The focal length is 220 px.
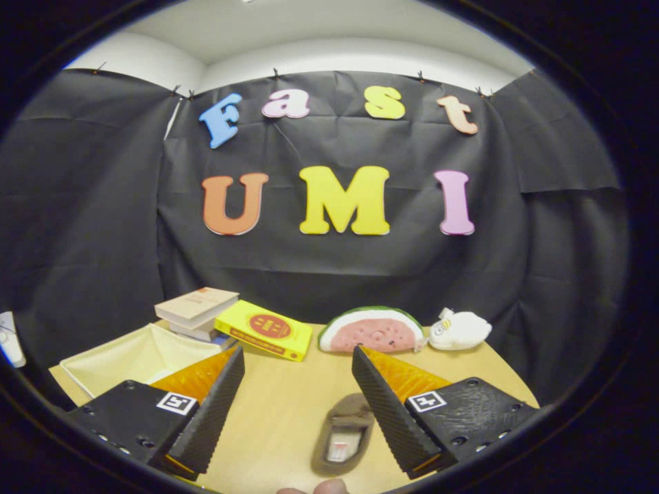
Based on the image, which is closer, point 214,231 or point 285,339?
point 285,339

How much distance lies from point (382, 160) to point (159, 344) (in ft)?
3.301

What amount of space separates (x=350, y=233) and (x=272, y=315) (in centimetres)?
45.8

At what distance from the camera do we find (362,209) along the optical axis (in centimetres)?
85.9

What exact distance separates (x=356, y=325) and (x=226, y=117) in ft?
3.996

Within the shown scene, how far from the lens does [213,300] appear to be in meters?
0.647

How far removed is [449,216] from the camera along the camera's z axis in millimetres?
818

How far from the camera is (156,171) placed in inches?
32.86

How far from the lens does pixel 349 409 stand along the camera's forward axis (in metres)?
0.320

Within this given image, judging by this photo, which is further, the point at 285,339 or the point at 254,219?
the point at 254,219

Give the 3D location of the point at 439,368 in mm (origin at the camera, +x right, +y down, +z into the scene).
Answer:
(314, 370, 456)

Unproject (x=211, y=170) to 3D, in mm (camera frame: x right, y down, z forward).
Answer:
(-556, -431, 898)

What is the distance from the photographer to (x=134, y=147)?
66.1cm

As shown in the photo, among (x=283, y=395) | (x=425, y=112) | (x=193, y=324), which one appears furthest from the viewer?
(x=425, y=112)

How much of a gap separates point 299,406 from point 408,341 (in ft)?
1.160

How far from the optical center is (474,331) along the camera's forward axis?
491mm

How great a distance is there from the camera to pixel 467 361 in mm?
458
